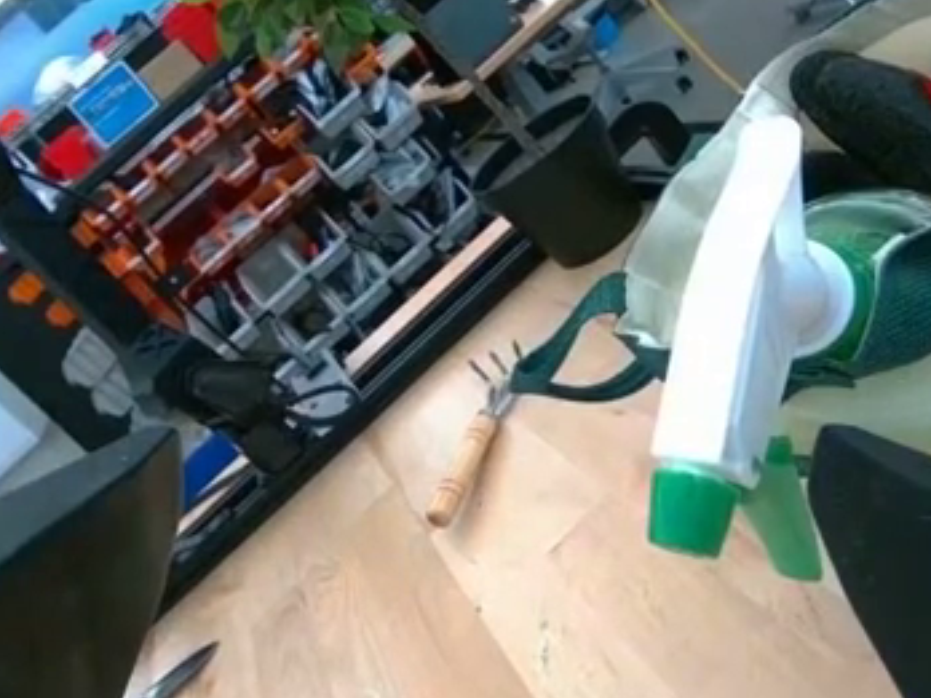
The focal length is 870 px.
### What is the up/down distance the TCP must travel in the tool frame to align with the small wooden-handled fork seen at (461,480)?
9.3 in down

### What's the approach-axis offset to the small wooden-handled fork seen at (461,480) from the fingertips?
14.9 in

